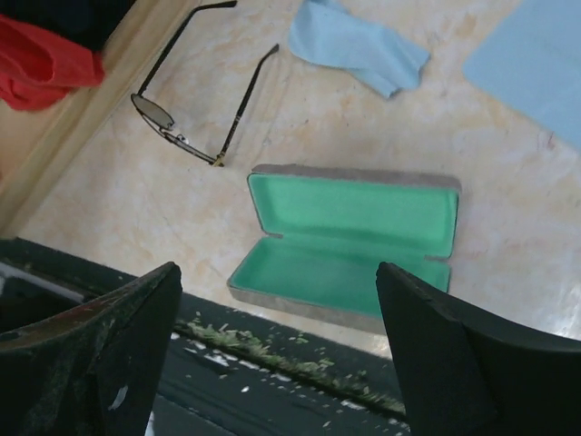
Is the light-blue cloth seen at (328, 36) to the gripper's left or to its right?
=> Right.
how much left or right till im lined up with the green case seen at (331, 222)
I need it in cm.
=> 3.8cm right.
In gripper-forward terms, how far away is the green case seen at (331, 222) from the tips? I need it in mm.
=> 109mm.
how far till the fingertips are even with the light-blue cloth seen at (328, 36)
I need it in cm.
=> 25.9cm.
